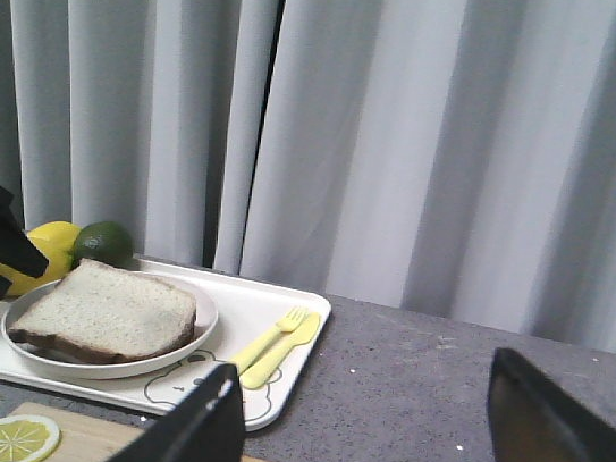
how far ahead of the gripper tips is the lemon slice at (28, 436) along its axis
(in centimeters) 23 centimeters
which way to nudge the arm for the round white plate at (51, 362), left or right Left
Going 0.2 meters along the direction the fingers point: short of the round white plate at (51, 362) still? Yes
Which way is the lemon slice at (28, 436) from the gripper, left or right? Left
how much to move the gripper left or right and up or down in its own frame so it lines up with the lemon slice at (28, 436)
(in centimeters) 24 centimeters to the left, 20 centimeters down
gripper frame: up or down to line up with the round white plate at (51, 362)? Down
